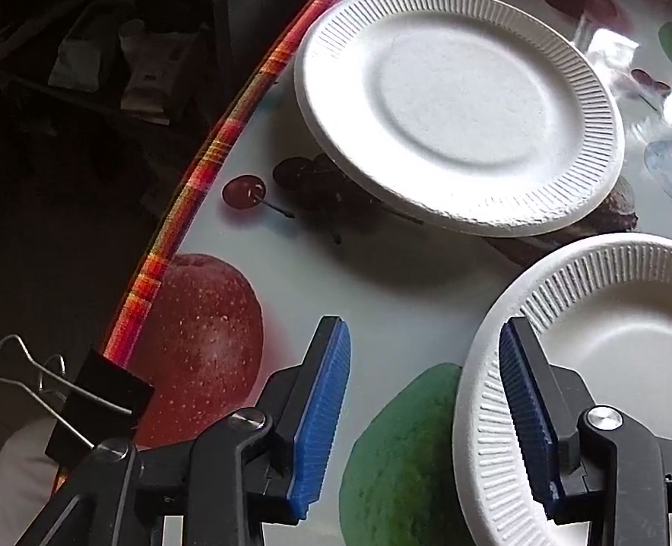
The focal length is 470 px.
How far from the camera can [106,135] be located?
904 mm

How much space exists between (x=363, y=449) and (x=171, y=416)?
72 millimetres

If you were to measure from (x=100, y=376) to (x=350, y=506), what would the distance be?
105 mm

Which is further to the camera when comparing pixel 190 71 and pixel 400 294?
pixel 190 71

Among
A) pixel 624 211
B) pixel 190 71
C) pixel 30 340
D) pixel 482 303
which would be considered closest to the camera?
pixel 482 303

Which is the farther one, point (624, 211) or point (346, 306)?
point (624, 211)

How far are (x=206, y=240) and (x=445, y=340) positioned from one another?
0.105m

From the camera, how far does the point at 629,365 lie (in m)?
0.175

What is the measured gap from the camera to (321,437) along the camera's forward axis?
0.301 ft

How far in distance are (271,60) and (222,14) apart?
161 millimetres

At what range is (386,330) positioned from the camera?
180 mm

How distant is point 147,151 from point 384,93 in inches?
25.12

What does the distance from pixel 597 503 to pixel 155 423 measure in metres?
0.150

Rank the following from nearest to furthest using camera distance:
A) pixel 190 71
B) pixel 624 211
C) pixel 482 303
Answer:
pixel 482 303
pixel 624 211
pixel 190 71

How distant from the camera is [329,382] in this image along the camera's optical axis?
0.102m

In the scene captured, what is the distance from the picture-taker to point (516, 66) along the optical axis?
0.770 ft

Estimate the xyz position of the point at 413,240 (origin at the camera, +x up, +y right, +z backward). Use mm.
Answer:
(14, 33, -196)

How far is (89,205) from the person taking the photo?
87.7 cm

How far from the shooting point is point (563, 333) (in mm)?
175

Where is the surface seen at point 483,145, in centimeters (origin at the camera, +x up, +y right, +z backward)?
(6.1, 7.0, -21.0)

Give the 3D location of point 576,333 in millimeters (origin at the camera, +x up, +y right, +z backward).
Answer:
(-28, 99, -177)

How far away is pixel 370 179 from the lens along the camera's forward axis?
0.184m
